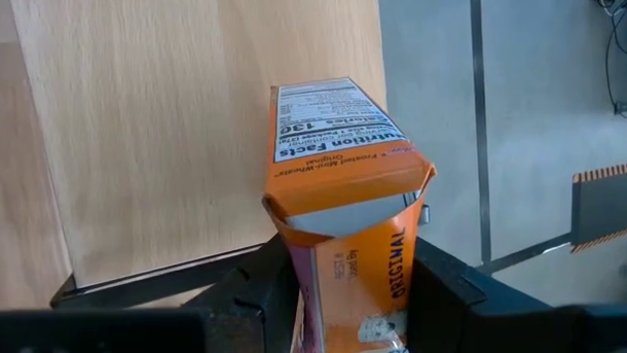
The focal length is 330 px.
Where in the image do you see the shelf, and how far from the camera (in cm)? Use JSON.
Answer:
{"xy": [185, 129], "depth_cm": 17.9}

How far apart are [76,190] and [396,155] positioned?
0.16 m

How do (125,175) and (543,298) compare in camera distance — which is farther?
(543,298)

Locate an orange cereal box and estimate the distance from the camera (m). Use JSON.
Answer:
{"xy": [345, 190], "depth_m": 0.067}

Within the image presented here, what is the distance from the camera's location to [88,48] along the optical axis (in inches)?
6.22

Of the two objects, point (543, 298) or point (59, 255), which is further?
point (543, 298)

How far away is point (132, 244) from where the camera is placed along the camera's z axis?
0.565 ft

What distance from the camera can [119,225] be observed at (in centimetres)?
16.9

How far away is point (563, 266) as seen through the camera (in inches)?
82.98

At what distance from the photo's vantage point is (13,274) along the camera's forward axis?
26.9cm

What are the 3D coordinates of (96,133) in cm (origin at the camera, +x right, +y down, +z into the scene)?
(-10.6, -2.1, 16.2)

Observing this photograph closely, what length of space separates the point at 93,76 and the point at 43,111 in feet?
0.09

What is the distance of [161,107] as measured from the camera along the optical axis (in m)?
0.17

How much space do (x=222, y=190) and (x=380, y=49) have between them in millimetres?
140

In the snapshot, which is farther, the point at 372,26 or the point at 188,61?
the point at 372,26

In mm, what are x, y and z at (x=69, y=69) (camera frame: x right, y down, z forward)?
(-115, -50, 156)

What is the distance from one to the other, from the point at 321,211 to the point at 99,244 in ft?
0.49

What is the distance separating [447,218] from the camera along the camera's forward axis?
165.2cm

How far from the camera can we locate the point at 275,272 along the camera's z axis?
2.84 inches
